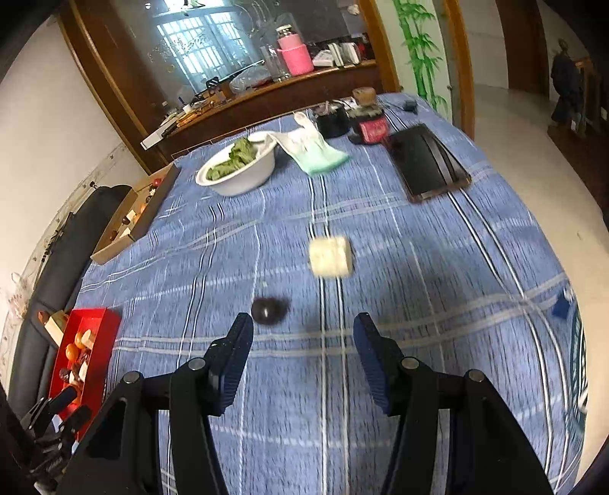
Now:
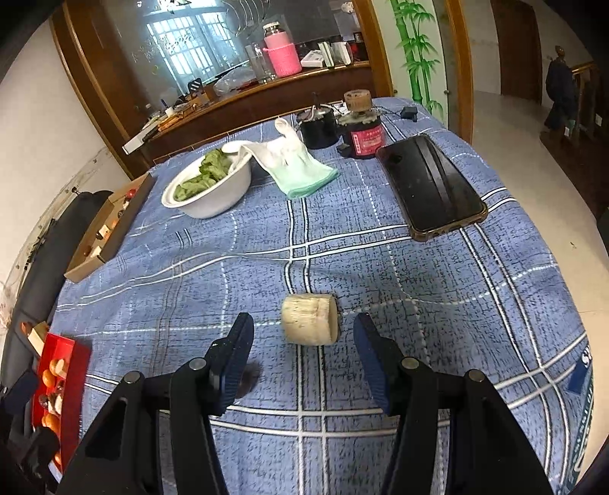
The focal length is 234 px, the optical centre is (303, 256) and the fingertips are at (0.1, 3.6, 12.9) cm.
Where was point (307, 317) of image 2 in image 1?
[329, 251]
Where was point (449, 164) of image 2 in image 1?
[441, 146]
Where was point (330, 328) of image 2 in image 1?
[347, 259]
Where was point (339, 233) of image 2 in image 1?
[351, 200]
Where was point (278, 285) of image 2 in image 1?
[303, 237]
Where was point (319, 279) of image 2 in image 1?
[337, 231]
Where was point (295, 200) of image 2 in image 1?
[314, 177]
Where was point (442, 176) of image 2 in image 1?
[435, 156]
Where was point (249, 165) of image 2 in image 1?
[273, 151]
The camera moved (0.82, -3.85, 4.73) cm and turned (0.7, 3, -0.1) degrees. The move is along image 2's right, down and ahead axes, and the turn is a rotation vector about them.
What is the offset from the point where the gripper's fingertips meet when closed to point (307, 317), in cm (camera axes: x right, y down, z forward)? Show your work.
In image 1: (329, 251)
Lens distortion: small
Corrected for the turn = (329, 251) rotated by (-0.7, -3, 0.1) degrees = (317, 254)
Parallax in y = 254 - 317 = -63 px
Pixels from centre = 254 - 256 = -2 px
Depth = (focal length · move down - pixels from centre · move ahead) / parallax = (234 · (-3.85) - (-2) · 4.73) / (-63) = (-900.9 - (-9.46)) / (-63) = -891.44 / (-63) = 14.1 cm
Right of the camera = (x - centre x) · depth / focal length = (307 - 303) · 14.1 / 234 = 0.2 cm
Down from the camera = (y - centre y) · depth / focal length = (317 - 256) · 14.1 / 234 = 3.7 cm
Offset = (right, down, depth) - fingertips = (0.2, 3.7, 14.1) - (0.1, 3.6, 12.9) = (0.1, 0.1, 1.2) cm
Between the fingers? maybe
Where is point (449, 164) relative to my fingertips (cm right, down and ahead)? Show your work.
In image 1: (441, 146)
Lens distortion: too large to triangulate
Depth ≈ 19.4 cm
Right of the camera ≈ 15.2 cm
Down from the camera ≈ -9.5 cm
Offset = (right, down, depth) - fingertips = (15.2, -9.5, 19.4) - (0.1, 3.6, 12.9) = (15.1, -13.1, 6.5) cm
Between the fingers? no
